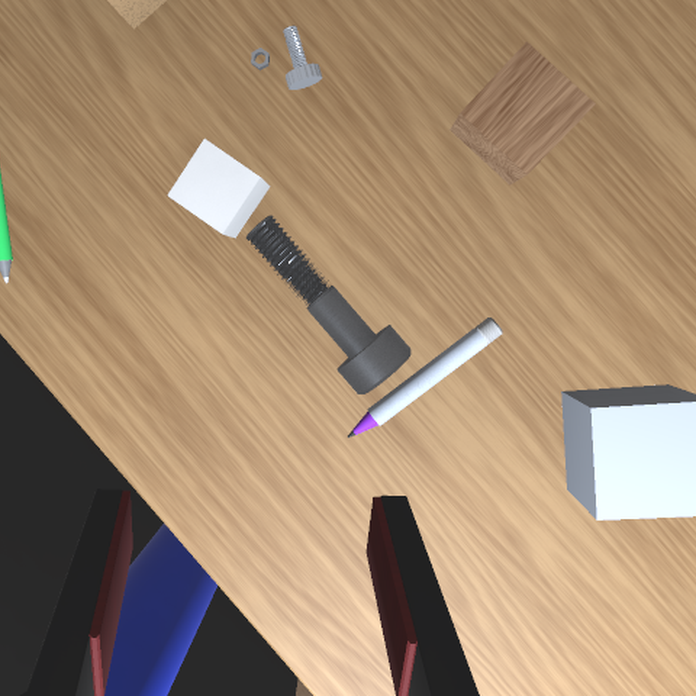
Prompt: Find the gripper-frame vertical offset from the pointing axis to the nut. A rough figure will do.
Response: up 64 millimeters

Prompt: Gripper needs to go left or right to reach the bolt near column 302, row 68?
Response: right

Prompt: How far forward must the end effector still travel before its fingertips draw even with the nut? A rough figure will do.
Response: 326 millimeters

